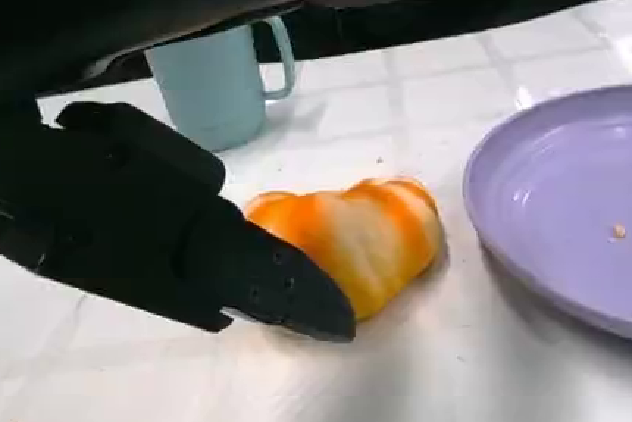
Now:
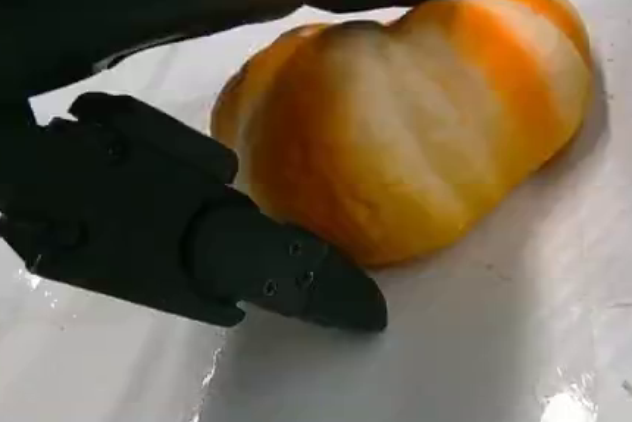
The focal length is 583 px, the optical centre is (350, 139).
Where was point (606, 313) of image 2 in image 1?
[449, 330]
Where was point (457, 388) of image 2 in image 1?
[380, 367]
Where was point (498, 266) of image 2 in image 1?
[397, 314]
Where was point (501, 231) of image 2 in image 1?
[397, 298]
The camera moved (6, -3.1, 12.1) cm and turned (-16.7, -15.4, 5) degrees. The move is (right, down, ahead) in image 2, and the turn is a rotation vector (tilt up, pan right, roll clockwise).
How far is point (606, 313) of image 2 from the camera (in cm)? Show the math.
Same point in image 1: (449, 330)
Lens distortion: small
Corrected for the turn = (449, 330) rotated by (16.7, 15.4, -5) degrees = (623, 145)
Shift in y = 145 - 313 = -168 px
Pixels from centre = 145 - 139 = 6 px
Depth = (focal length · move down - pixels from centre · move ahead) / shift = (583 · (-3.1) - 6 · 12.1) / (-168) = (-1807.3 - 72.6) / (-168) = -1879.9 / (-168) = 11.2 cm
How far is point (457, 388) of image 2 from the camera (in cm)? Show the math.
Same point in image 1: (380, 367)
Lens distortion: small
Corrected for the turn = (380, 367) rotated by (16.7, 15.4, -5) degrees = (549, 183)
Shift in y = 183 - 388 = -205 px
Pixels from centre = 183 - 139 = 44 px
Depth = (focal length · move down - pixels from centre · move ahead) / shift = (583 · (-3.1) - 44 · 12.1) / (-205) = (-1807.3 - 532.4) / (-205) = -2339.7 / (-205) = 11.4 cm
